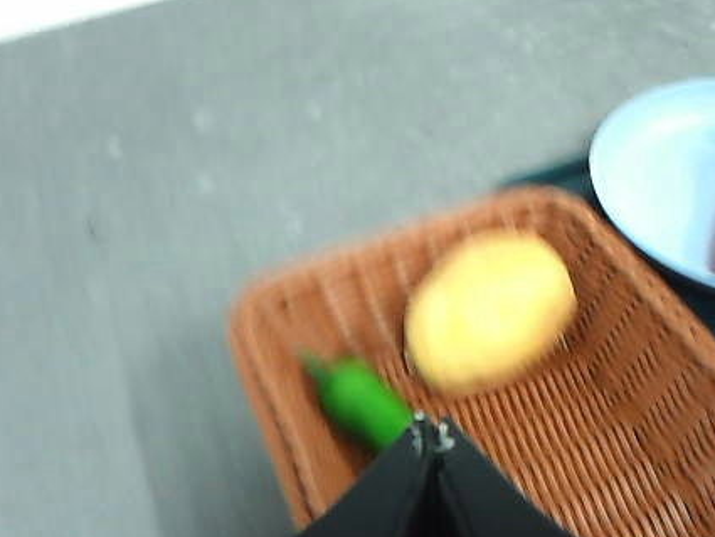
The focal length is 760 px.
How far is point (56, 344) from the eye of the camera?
1.484ft

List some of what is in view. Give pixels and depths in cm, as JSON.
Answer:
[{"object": "wicker basket", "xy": [672, 441], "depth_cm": 33.8}]

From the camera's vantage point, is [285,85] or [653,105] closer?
[653,105]

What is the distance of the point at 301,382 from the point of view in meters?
0.371

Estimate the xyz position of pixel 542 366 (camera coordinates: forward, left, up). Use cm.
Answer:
(38.8, -9.6, -5.1)

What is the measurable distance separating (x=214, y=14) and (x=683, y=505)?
1.846 ft

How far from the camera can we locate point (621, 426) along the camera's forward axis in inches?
14.20

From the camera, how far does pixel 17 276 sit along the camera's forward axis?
1.619 feet

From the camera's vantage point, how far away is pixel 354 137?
0.557 metres

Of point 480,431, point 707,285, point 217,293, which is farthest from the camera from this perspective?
point 217,293

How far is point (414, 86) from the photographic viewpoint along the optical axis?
594 mm

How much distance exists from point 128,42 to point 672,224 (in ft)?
1.550

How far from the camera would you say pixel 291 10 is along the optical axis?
689 millimetres

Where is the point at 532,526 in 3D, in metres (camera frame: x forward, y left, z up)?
(0.090, -0.021, -0.031)

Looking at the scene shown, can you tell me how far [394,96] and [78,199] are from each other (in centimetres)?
23.6

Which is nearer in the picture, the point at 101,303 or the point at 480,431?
the point at 480,431

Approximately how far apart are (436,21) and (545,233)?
1.057 ft

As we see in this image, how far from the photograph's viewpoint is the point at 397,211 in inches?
19.63
